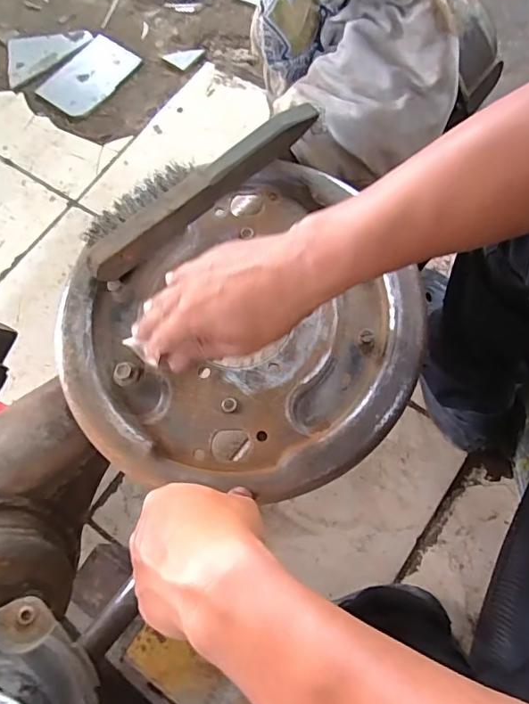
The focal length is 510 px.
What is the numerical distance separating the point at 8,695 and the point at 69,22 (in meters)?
1.206

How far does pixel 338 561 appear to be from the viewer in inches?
26.83

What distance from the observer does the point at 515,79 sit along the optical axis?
88.4 centimetres

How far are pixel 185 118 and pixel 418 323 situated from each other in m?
0.752

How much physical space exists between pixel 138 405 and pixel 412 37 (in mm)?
404

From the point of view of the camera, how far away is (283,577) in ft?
0.788

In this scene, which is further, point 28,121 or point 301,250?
point 28,121

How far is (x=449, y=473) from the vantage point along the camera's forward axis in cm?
69.9

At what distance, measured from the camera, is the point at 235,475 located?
389 mm

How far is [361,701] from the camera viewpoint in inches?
7.90

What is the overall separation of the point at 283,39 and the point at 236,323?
0.346 m

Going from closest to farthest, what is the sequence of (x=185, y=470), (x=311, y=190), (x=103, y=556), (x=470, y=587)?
(x=185, y=470)
(x=311, y=190)
(x=103, y=556)
(x=470, y=587)

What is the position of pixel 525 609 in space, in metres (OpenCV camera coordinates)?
(0.247, 0.243, 0.475)

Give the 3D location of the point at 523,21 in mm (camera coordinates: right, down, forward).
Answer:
(473, -604, 932)

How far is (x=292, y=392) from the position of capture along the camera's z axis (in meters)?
0.411

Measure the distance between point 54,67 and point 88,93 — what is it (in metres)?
0.112

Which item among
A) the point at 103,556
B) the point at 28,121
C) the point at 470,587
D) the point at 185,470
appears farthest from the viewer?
the point at 28,121

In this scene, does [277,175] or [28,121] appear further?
[28,121]

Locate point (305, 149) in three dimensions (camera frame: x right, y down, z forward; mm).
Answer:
(39, -192, 488)

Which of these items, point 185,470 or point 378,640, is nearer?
point 378,640

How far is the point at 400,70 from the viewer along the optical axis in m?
0.470

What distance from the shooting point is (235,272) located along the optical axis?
329 mm

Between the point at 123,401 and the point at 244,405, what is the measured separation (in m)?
0.099
